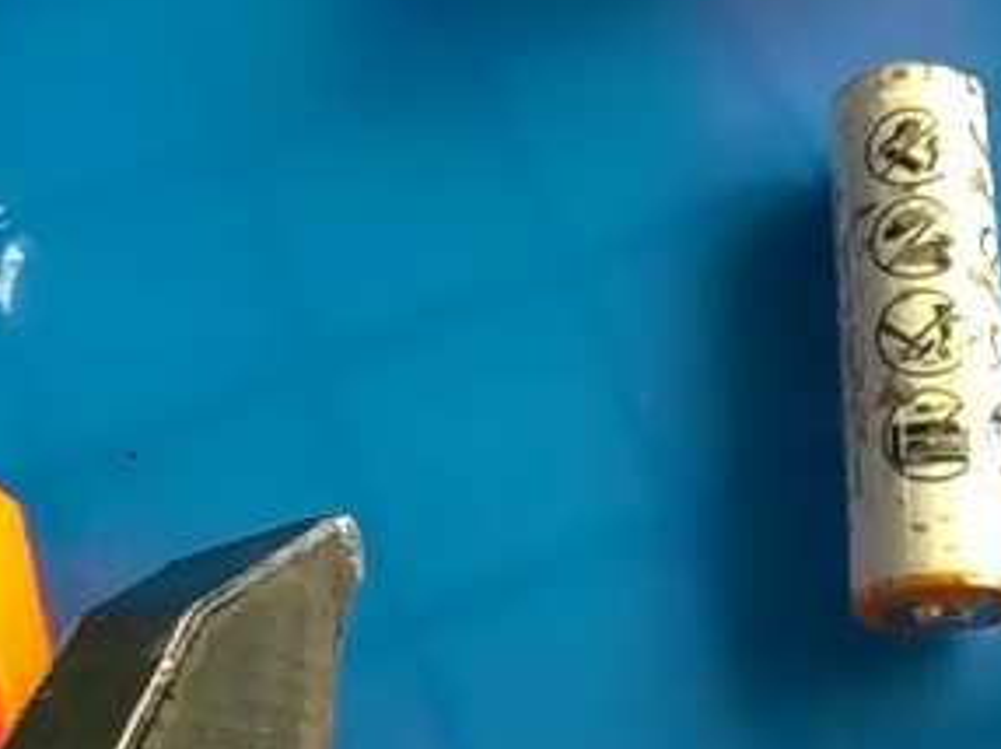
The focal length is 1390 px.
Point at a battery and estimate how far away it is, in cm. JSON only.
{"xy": [932, 449], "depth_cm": 10.5}
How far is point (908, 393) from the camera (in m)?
0.11
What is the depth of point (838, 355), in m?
0.12
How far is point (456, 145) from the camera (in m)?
0.14
